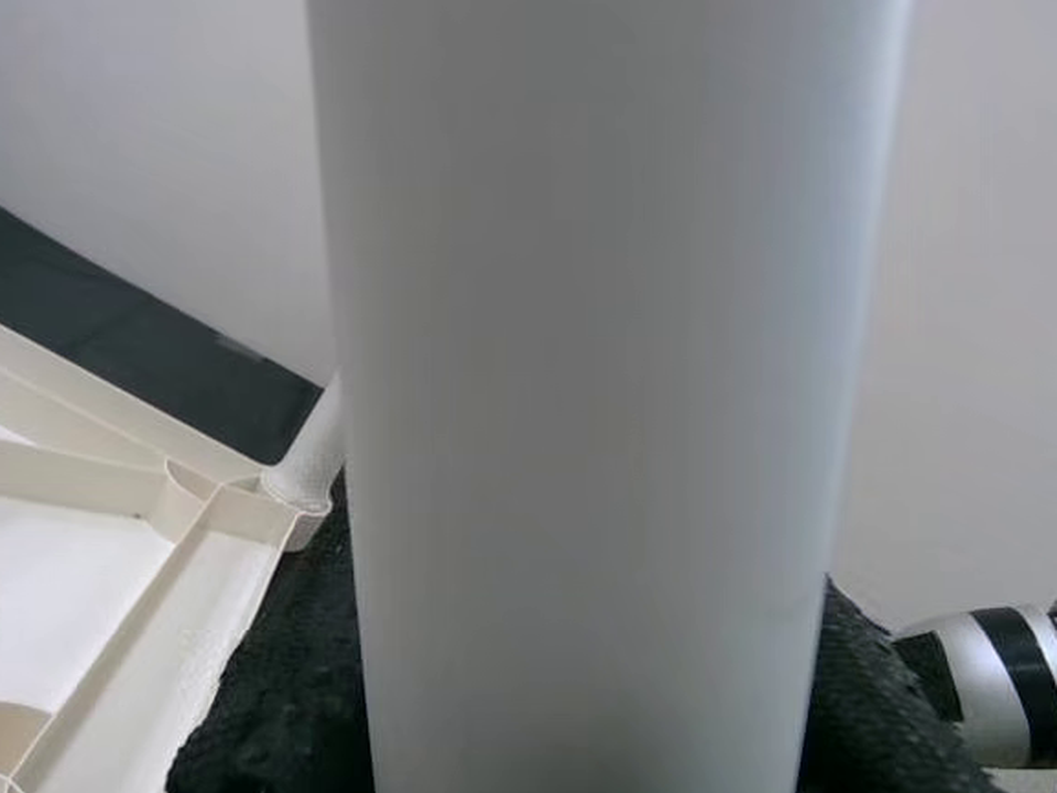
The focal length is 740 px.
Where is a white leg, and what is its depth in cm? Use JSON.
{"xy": [603, 196], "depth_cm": 5.4}
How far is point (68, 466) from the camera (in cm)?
42.9
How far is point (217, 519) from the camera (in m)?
0.49
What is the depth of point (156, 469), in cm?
49.7
